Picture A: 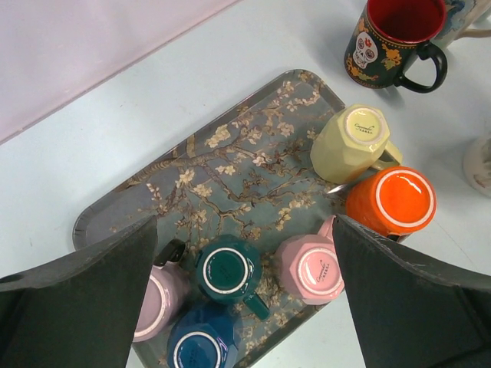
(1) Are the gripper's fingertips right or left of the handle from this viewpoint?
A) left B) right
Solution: A
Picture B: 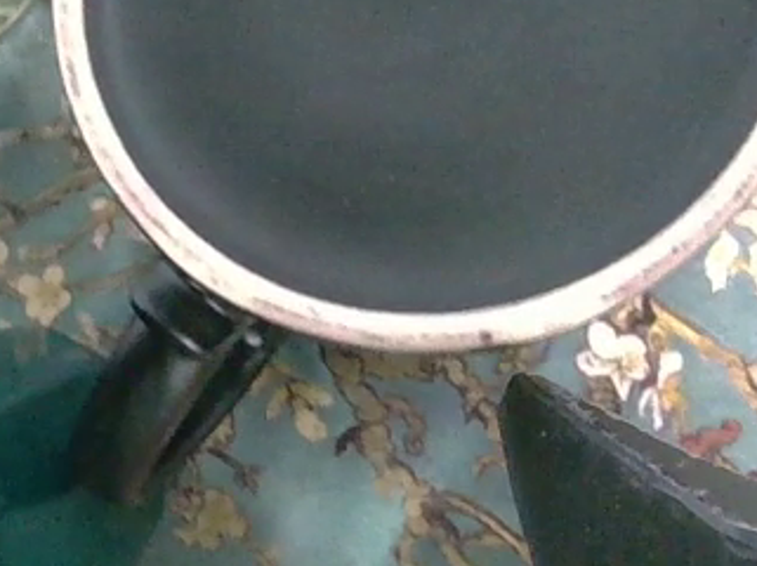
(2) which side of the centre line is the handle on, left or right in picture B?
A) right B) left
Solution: B
